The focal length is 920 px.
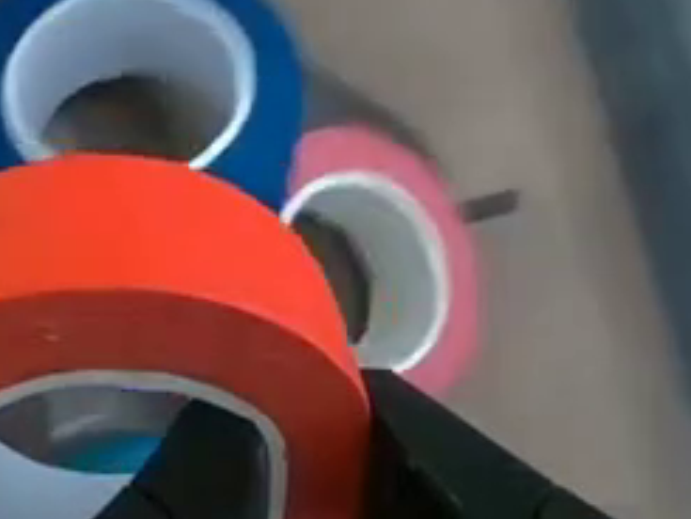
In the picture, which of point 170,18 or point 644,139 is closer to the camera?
point 170,18

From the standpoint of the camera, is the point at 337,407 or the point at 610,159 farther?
the point at 610,159

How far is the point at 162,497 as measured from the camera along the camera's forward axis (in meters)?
0.071

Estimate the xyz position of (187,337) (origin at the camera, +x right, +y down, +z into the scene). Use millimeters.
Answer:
(-15, 7, 83)

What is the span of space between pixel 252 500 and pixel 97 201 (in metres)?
0.033

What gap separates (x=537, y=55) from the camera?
0.265 metres

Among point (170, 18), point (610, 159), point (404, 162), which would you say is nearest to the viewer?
point (170, 18)

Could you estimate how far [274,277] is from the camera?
0.090 meters

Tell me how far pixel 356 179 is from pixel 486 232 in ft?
0.210

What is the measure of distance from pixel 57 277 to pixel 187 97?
3.92 inches

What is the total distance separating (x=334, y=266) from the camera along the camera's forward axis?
20.1cm

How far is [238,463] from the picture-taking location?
7.9cm

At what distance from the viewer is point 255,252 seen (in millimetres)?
91

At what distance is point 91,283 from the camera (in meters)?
0.078

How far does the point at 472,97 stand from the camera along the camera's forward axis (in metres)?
0.248

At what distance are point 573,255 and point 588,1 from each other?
0.077m

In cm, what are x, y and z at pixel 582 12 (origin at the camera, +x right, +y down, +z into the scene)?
(6.7, -7.1, 27.6)
